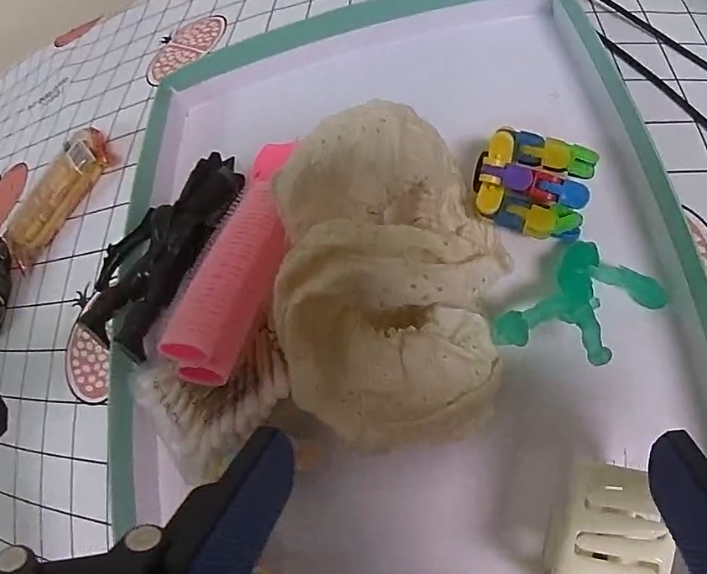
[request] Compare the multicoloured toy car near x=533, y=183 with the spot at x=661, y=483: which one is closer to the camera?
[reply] spot at x=661, y=483
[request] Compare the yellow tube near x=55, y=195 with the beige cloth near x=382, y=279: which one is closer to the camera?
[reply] beige cloth
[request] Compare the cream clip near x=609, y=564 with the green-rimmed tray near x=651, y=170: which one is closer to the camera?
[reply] cream clip
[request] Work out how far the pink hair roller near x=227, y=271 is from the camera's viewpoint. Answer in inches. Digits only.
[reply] 6.6
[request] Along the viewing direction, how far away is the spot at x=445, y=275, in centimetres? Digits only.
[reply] 15.3
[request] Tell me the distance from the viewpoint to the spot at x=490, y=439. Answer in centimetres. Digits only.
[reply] 17.1
